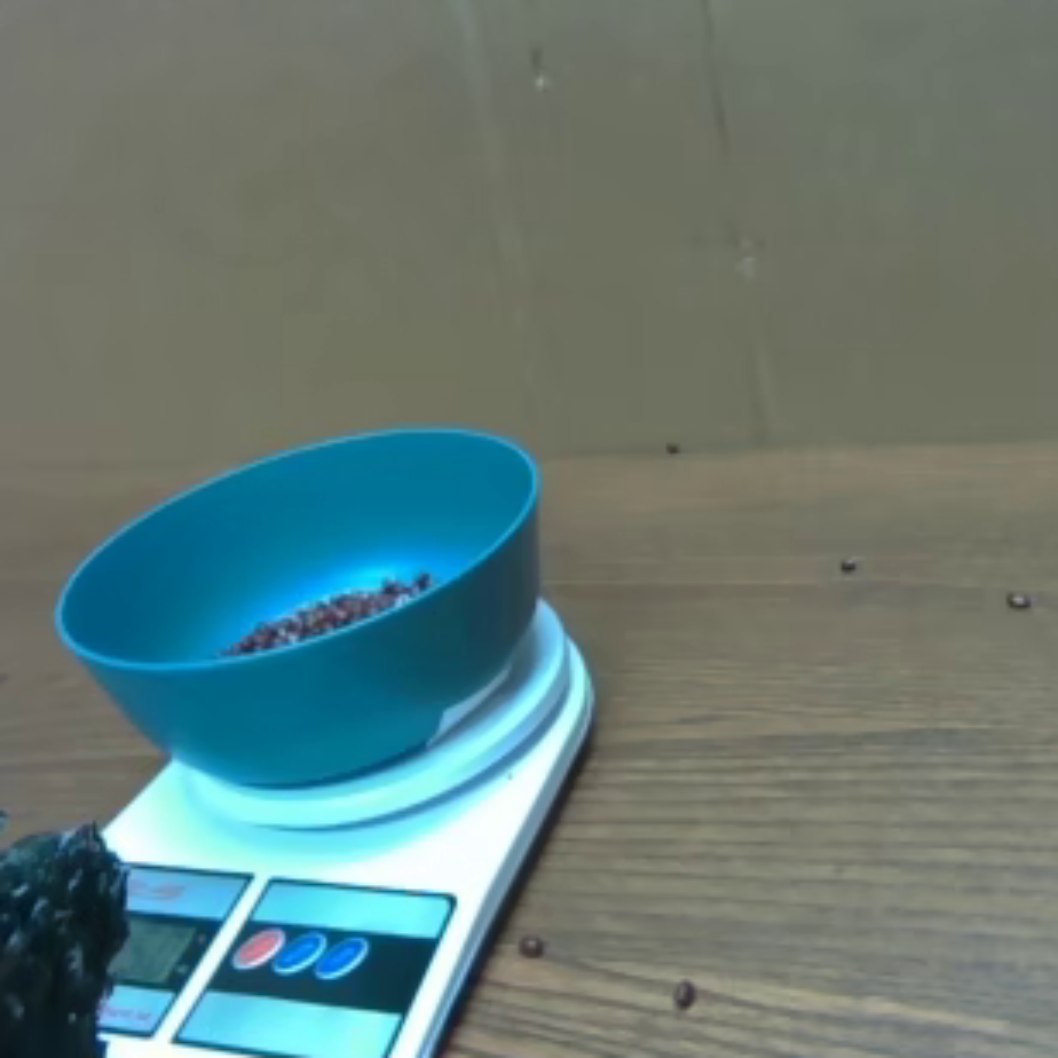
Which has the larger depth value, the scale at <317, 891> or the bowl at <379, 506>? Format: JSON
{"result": "bowl"}
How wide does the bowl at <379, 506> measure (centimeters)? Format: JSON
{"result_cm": 14}
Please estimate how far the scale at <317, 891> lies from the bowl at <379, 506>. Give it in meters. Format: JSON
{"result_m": 0.17}
